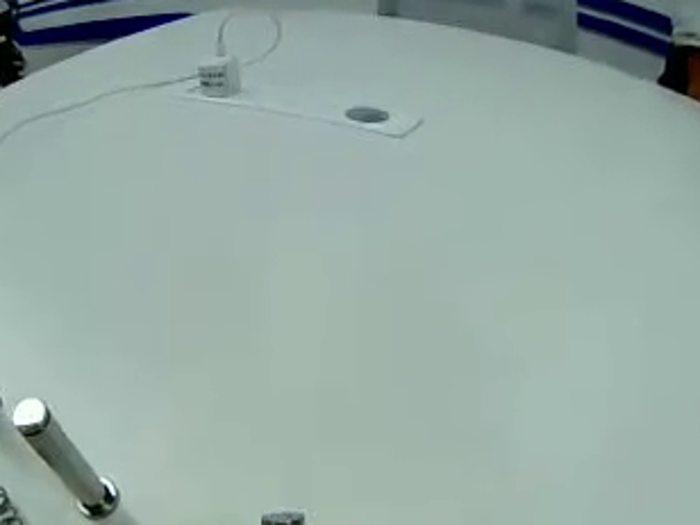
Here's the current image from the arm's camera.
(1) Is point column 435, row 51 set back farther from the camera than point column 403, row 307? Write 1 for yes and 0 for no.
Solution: 1
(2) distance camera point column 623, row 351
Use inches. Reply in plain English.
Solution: Close to 8 in.
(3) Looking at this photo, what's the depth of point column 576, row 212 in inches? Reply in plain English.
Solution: 12 in.
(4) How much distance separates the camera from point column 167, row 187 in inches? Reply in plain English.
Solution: Depth: 13 in.
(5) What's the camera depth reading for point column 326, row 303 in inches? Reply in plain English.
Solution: It's 9 in away.
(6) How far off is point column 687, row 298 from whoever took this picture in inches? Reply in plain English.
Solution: I'd estimate 10 in.
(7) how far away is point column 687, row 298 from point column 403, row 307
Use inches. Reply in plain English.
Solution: They're about 7 in apart.
